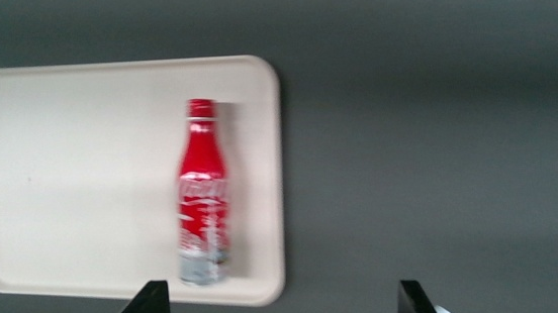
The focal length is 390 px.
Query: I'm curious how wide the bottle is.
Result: 4.9 cm.
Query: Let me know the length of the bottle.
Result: 19.5 cm.
